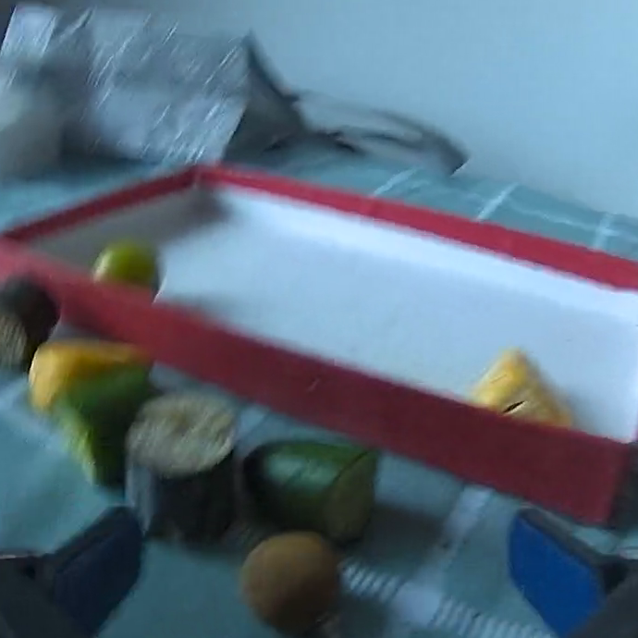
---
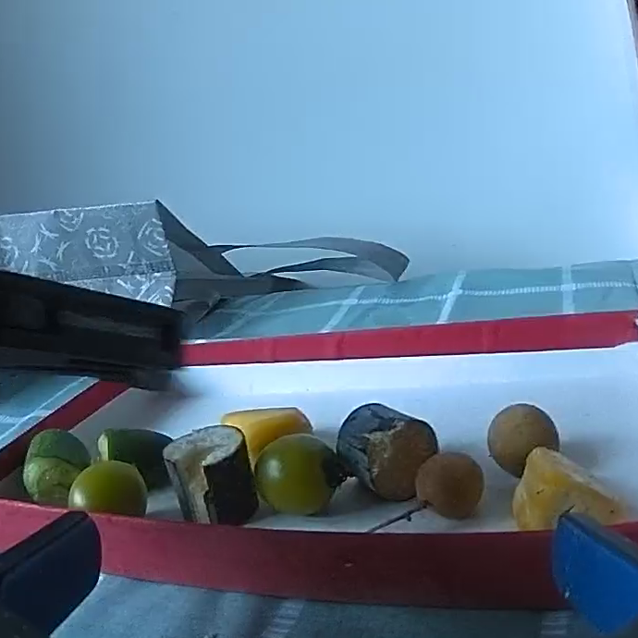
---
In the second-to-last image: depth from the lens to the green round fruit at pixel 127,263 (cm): 31.0
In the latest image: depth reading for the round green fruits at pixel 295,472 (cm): 26.9
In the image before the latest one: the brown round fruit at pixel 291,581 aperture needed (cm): 2.8
